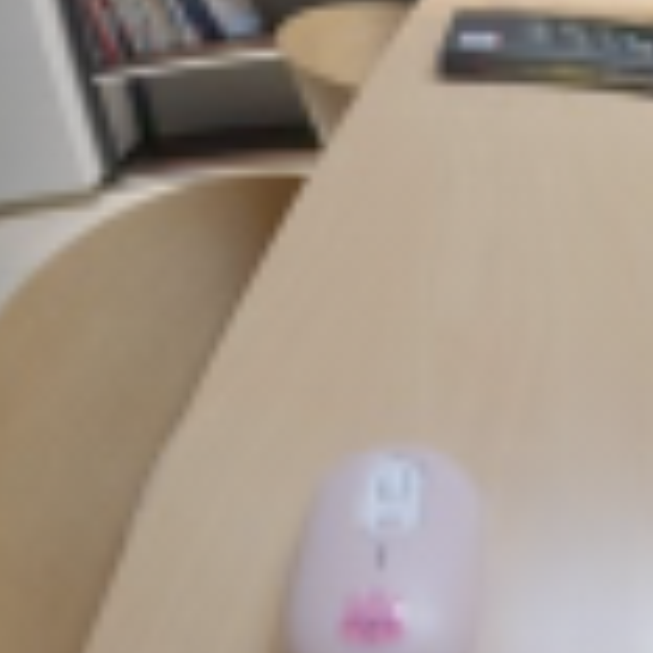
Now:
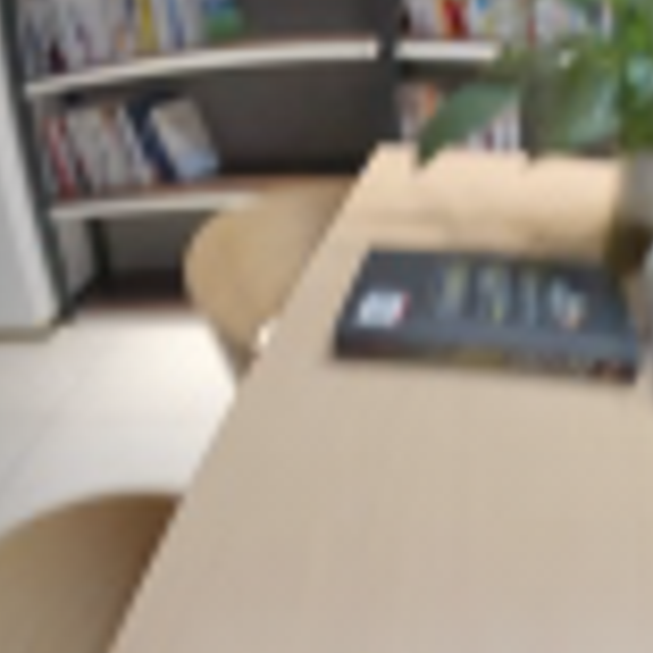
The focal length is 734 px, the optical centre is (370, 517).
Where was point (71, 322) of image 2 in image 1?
[117, 184]
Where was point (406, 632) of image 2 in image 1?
[552, 219]
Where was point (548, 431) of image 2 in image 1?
[641, 120]
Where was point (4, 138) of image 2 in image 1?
[46, 10]
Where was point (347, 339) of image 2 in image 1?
[452, 58]
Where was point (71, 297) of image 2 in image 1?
[117, 161]
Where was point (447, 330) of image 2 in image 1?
[541, 51]
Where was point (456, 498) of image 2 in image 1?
[572, 150]
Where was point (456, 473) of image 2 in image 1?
[568, 137]
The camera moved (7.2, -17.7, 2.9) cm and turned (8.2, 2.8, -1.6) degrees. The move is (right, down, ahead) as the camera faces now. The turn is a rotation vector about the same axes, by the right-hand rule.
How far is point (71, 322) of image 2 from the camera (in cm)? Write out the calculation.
In image 1: (117, 184)
Lens distortion: too large to triangulate
Depth by eye: about 232.4 cm
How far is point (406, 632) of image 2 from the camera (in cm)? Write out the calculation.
In image 1: (552, 219)
Lens distortion: too large to triangulate
Depth by eye: about 39.6 cm
